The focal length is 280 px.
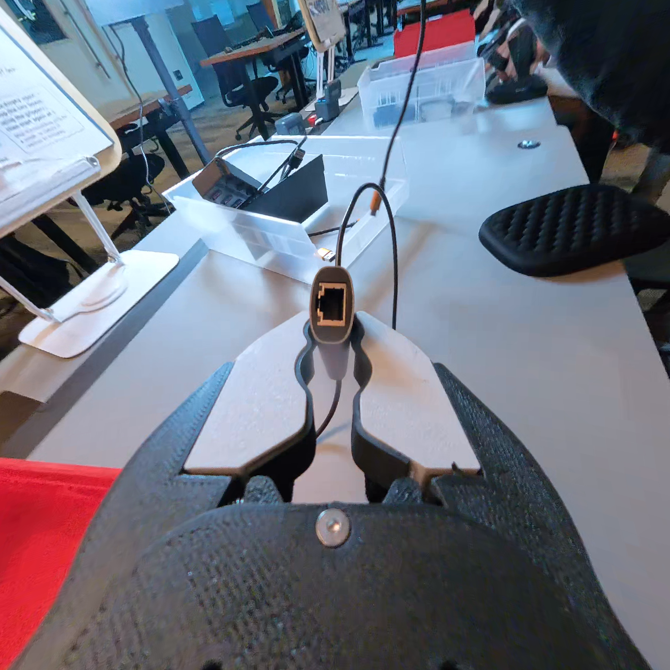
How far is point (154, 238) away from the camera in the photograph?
563 millimetres

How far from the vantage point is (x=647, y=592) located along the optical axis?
15.6 centimetres

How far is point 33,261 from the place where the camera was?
1.569 metres

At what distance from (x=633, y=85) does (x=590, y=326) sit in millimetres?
220

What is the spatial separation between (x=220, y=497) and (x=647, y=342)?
347 millimetres

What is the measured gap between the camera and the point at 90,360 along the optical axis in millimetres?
370

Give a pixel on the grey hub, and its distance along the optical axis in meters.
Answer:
[330,307], 0.102 meters

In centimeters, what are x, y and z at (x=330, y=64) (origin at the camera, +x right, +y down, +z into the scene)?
(-1.5, -99.2, 103.0)

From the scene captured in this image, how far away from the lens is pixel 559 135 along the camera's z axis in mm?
497

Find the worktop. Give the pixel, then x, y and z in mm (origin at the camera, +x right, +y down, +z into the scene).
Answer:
(489, 362), at (142, 26, 259)

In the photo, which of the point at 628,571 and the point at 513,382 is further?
the point at 513,382

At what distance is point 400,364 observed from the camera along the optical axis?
94mm

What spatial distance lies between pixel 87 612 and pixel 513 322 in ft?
1.069

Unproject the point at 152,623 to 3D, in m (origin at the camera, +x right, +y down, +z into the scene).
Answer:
(-0.026, 0.040, 0.039)

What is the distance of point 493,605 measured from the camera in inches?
1.63

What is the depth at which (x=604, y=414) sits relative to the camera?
214mm

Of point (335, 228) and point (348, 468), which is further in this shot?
point (335, 228)

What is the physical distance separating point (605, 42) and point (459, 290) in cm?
24.0

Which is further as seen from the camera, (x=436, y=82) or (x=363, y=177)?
(x=436, y=82)
